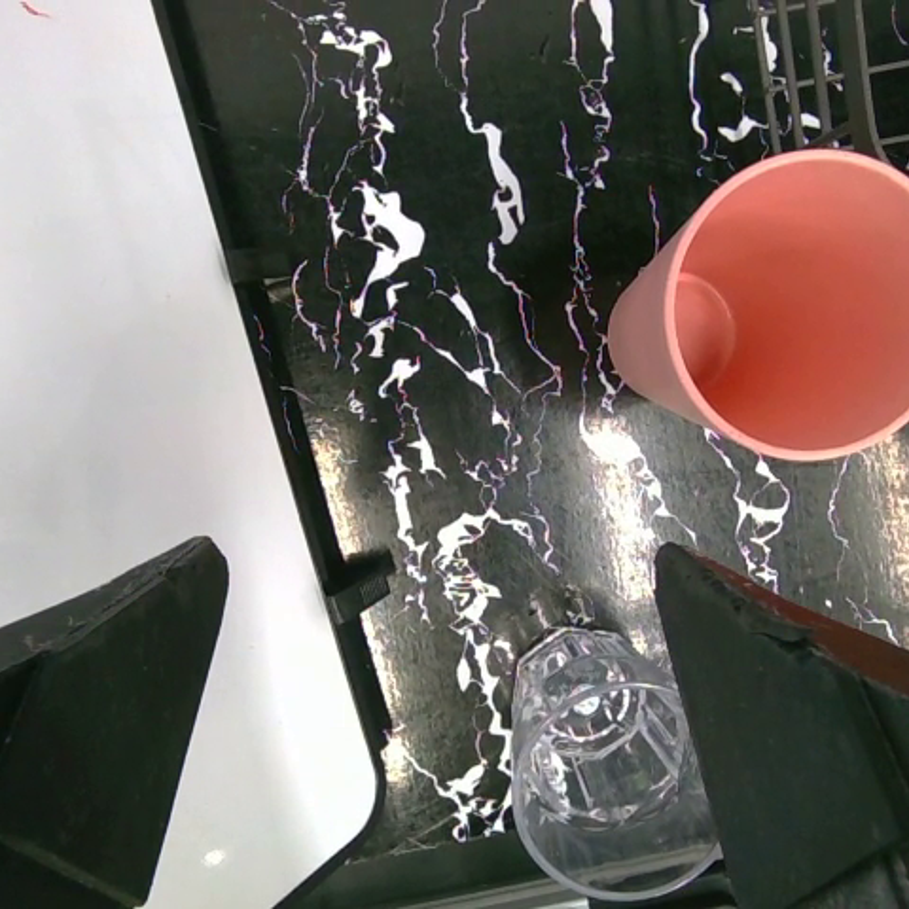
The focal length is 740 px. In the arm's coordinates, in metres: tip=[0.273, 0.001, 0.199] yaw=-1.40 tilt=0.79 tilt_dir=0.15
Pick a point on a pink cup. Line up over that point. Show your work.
Pink cup: pixel (794, 322)
Going straight down, the gripper lands at: (437, 473)
Error right in the image ≈ 0.136 m
Error up in the image ≈ 0.065 m
Image right, in the arm's axes = (cos(yaw), sin(yaw)) = (cos(-1.40), sin(-1.40)) = (0.170, -0.985)
Image up, in the arm's axes = (-sin(yaw), cos(yaw)) = (0.985, 0.170)
Move = error right × image right + error up × image up = 0.136 × (0.170, -0.985) + 0.065 × (0.985, 0.170) = (0.087, -0.123) m
New position = tip + move = (0.273, 0.001) + (0.087, -0.123) = (0.360, -0.122) m
Distance to move = √(0.087² + (-0.123)²) = 0.151 m
Lined up before moving (within 0.02 m)? 0.151 ≥ 0.02, so no
